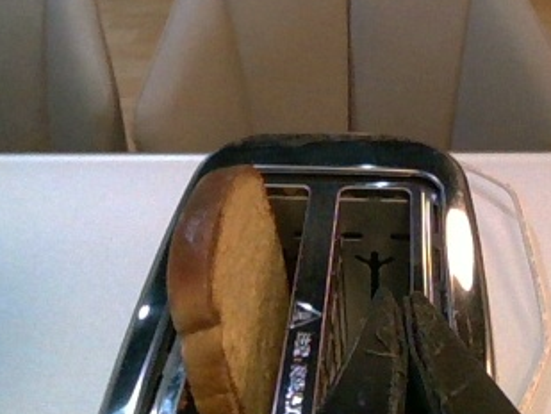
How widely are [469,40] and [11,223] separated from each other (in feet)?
1.748

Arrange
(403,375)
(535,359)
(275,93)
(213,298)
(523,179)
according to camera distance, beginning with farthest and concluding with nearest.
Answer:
(275,93)
(523,179)
(535,359)
(213,298)
(403,375)

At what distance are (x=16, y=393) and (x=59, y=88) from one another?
1.471 ft

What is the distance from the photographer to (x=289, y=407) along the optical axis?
0.271m

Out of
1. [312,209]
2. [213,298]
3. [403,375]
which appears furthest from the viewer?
[312,209]

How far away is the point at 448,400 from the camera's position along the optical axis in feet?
0.250

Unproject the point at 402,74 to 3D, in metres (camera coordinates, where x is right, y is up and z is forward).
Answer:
(0.156, 0.163, 0.854)

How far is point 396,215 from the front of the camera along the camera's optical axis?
37.7 cm

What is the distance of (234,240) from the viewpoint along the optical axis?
304 millimetres

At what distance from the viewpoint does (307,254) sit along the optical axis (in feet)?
1.100

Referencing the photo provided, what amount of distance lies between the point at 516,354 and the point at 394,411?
470 mm

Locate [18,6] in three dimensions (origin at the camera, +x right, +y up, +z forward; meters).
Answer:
(-0.315, 0.248, 0.887)

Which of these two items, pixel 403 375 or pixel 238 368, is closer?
pixel 403 375

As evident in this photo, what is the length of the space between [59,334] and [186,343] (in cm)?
32.2

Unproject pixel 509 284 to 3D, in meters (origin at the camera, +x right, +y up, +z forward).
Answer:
(0.188, -0.062, 0.560)

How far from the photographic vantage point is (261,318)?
32.8 cm

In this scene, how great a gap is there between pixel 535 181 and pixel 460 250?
0.371 metres

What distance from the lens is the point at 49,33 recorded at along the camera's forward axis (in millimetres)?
874

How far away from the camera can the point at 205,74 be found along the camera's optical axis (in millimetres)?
806

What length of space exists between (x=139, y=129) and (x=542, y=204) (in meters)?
0.431

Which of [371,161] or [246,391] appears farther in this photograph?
[371,161]

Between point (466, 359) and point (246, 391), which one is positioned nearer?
point (466, 359)

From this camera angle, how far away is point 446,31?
0.820 meters
